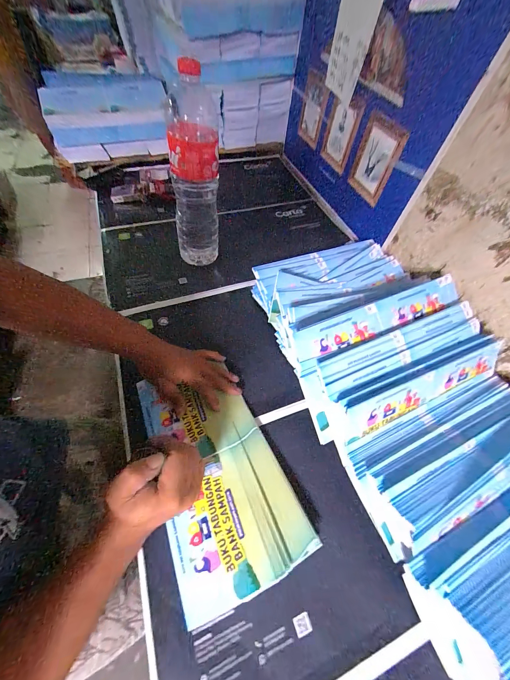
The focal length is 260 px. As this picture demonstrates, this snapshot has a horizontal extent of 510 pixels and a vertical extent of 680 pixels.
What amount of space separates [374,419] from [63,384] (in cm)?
47.1

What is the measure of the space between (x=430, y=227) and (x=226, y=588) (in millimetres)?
653

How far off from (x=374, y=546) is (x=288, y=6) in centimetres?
120.8

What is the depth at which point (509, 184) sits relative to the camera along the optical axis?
0.377 m

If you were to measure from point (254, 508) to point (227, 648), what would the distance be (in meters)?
0.131

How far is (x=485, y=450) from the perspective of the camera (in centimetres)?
34.0

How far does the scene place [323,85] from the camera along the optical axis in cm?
65.3

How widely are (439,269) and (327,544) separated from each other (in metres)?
0.513

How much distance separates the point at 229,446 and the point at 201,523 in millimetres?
94

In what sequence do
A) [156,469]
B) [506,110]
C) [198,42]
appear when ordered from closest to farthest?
[156,469] < [506,110] < [198,42]

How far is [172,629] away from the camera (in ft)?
0.920

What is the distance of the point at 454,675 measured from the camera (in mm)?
273

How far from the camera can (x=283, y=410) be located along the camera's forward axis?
0.415 meters

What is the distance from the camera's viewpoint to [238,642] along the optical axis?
277 millimetres

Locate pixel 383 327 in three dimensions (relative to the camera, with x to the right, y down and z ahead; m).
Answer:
(0.209, -0.020, 0.415)

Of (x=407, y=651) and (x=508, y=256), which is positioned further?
(x=508, y=256)

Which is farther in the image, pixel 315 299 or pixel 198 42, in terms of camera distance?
pixel 198 42

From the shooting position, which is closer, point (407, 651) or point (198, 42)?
point (407, 651)

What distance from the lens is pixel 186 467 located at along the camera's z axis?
26.8cm

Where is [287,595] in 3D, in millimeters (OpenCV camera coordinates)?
(39, 302, 302)

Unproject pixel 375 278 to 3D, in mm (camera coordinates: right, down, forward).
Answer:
(245, -126, 521)

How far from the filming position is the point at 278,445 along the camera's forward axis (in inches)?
15.43

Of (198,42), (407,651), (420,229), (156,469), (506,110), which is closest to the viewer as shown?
(156,469)
